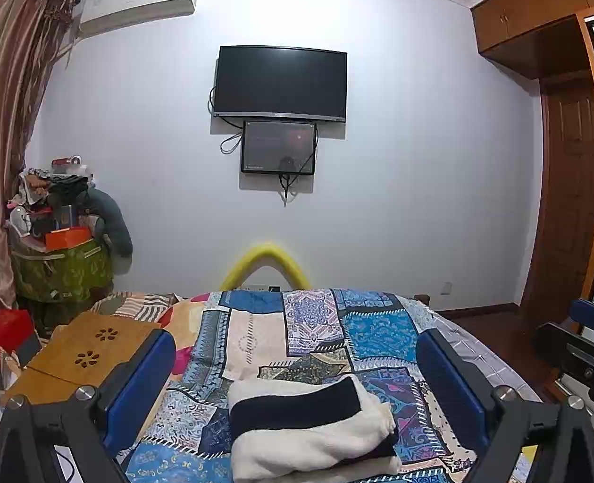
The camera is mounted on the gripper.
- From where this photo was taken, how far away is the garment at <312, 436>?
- 0.30 m
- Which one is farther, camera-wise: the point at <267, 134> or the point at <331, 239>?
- The point at <331, 239>
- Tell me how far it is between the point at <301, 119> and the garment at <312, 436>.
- 1.50 m
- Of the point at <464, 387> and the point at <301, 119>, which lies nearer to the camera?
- The point at <464, 387>
